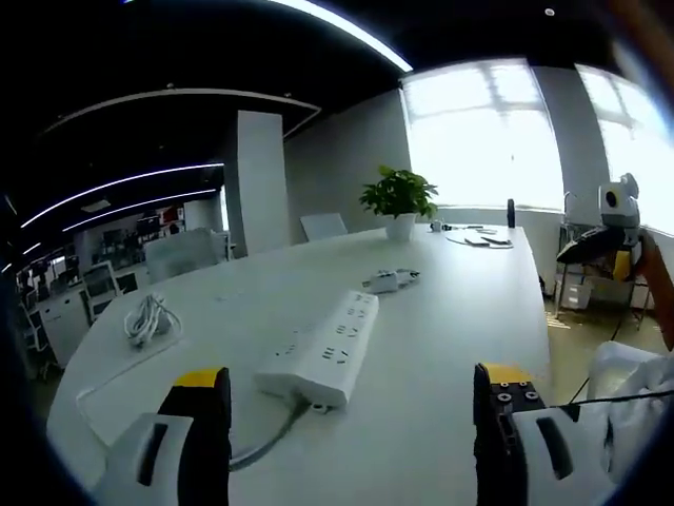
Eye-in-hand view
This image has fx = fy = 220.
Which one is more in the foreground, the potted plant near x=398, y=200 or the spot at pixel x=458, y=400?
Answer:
spot at pixel x=458, y=400
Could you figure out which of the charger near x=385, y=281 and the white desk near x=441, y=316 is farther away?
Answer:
charger
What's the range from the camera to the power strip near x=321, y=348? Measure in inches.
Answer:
8.1
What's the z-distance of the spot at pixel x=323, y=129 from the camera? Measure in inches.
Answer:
119.1
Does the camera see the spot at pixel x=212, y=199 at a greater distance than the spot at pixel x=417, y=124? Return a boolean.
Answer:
true
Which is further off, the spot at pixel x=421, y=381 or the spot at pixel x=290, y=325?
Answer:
spot at pixel x=290, y=325
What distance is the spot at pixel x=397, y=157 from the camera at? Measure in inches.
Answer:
93.9
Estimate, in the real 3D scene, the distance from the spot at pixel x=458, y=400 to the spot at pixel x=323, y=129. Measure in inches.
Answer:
145.2
